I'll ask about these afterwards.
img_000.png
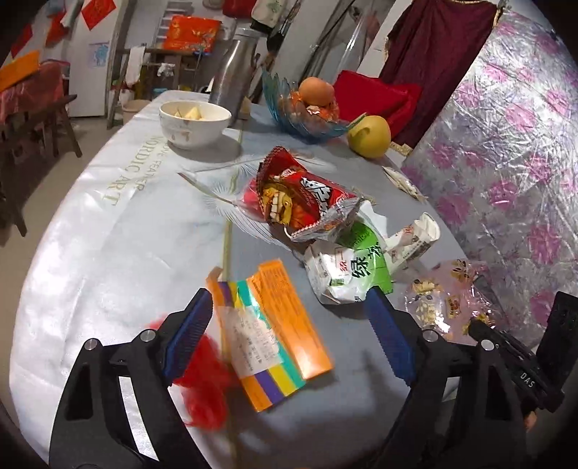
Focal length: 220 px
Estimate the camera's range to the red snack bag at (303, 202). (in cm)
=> The camera is separated from the red snack bag at (303, 202) by 20.2 centimetres.
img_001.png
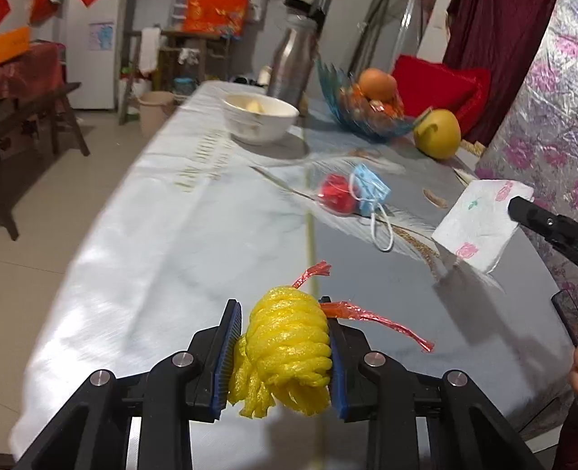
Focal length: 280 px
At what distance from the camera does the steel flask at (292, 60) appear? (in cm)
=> The depth at the steel flask at (292, 60) is 42.5 centimetres.
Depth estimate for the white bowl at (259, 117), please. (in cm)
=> The z-distance from the camera to the white bowl at (259, 117) is 34.0 centimetres.
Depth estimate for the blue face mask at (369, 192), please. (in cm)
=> The blue face mask at (369, 192) appears at a camera distance of 32.1 centimetres.
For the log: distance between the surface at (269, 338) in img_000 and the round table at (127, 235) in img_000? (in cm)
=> The surface at (269, 338) in img_000 and the round table at (127, 235) in img_000 sit about 15.9 centimetres from each other.
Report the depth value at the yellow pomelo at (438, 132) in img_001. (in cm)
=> The camera sees the yellow pomelo at (438, 132) in img_001 at a depth of 56.4 centimetres.
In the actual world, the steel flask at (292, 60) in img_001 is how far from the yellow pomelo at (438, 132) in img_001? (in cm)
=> Measured in 3D, the distance from the steel flask at (292, 60) in img_001 to the yellow pomelo at (438, 132) in img_001 is 37.9 centimetres.
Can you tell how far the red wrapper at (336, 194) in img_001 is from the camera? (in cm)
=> The distance from the camera to the red wrapper at (336, 194) in img_001 is 31.2 centimetres.
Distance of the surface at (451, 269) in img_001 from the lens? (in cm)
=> The estimated depth of the surface at (451, 269) in img_001 from the camera is 30.7 centimetres.
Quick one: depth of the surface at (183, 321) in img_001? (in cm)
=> Seen from the camera, the surface at (183, 321) in img_001 lies at a depth of 18.0 centimetres.
